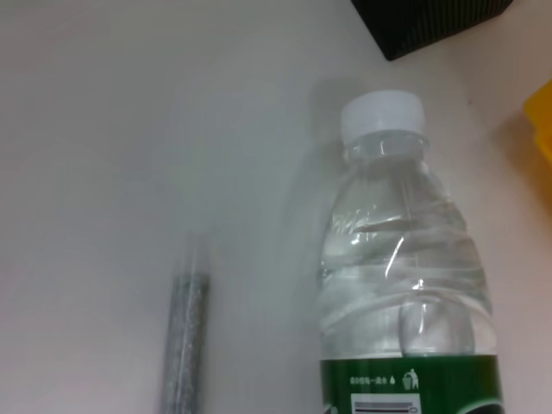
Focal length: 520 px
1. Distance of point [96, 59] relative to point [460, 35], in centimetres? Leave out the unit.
17.1
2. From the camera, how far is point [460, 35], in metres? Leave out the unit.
0.257
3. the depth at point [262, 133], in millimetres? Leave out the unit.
229
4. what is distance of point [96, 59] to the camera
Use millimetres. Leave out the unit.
228
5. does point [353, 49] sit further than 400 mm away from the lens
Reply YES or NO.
NO
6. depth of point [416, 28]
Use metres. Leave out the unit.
0.225
